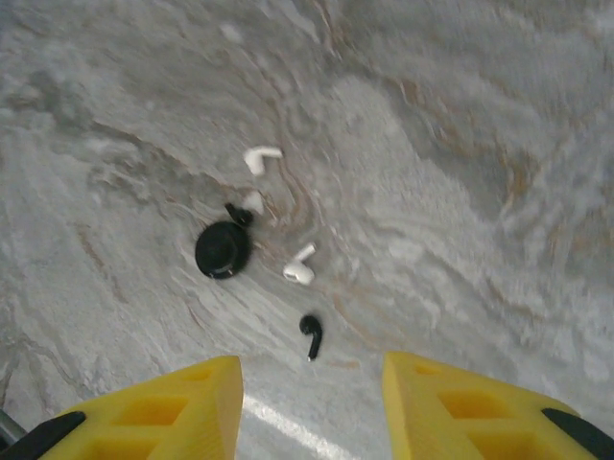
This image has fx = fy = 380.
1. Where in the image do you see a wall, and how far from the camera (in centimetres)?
I can't see the wall here.
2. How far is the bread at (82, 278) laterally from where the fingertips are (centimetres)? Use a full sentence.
The camera can't see the bread from here.
